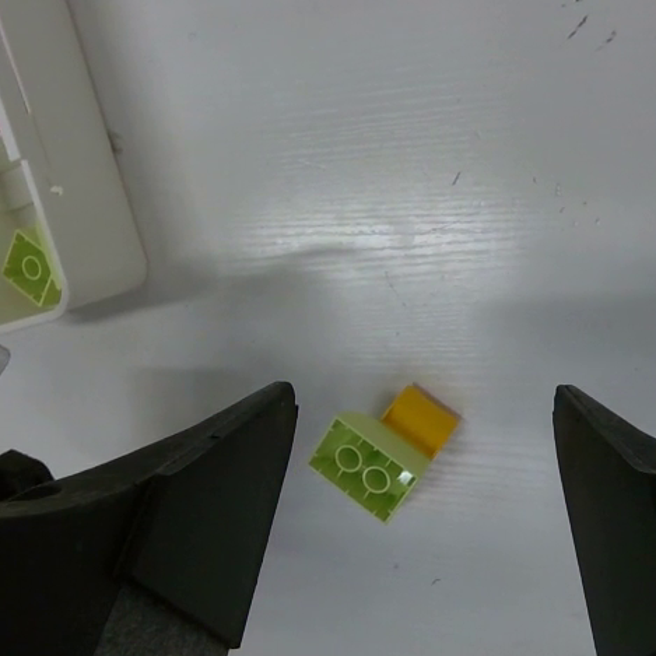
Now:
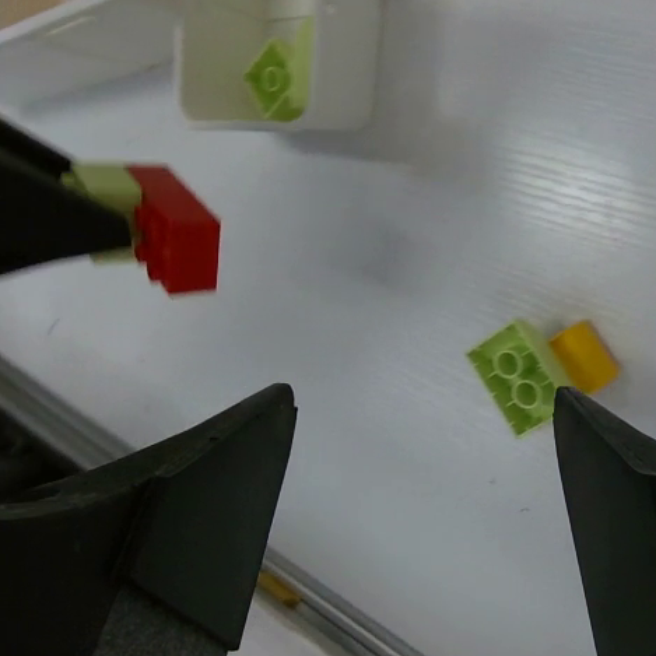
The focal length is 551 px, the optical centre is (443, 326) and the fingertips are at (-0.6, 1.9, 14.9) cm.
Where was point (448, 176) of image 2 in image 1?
[237, 297]
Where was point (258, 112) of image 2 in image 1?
[31, 304]
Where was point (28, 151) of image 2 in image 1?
out of view
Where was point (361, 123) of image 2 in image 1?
[140, 278]
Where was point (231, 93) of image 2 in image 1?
out of view
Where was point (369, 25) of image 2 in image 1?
[108, 186]
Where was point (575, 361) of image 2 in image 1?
[411, 429]
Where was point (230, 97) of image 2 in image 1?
out of view
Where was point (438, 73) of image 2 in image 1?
[191, 205]
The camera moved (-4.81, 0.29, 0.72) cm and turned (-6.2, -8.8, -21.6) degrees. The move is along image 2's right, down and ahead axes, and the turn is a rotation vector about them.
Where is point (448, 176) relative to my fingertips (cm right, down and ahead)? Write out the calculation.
Same point in image 1: (237, 297)
Lens distortion: small
With the camera's turn undone = (237, 297) rotated by (6.2, 8.8, 21.6) degrees = (359, 183)
Shift in x = 359 − 448 = -89 px
Pixels from centre = 359 − 443 = -84 px
Depth = (focal length × move right − pixels from centre × move ahead) ÷ shift = (551 × (-4.81) − (-84) × 0.72) ÷ (-89) = (-2650.31 − (-60.48)) ÷ (-89) = -2589.83 ÷ (-89) = 29.1 cm
Right of the camera = (x − centre x) × depth ÷ focal length = (448 − 443) × 29.1 ÷ 551 = 0.3 cm
Down from the camera = (y − centre y) × depth ÷ focal length = (176 − 326) × 29.1 ÷ 551 = -7.9 cm
From the fingertips = (right, down, depth) − fingertips = (0.3, -7.9, 29.1) − (-0.6, 1.9, 14.9) = (0.9, -9.8, 14.2) cm
Between the fingers? no
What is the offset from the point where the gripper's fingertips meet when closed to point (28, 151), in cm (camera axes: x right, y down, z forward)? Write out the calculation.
Same point in image 1: out of view, so can't triangulate
Estimated depth ≈ 21.5 cm
Right of the camera ≈ -16.4 cm
Down from the camera ≈ -6.9 cm
From the fingertips = (right, down, depth) − fingertips = (-16.4, -6.9, 21.5) − (-0.6, 1.9, 14.9) = (-15.8, -8.8, 6.6) cm
Between the fingers? no
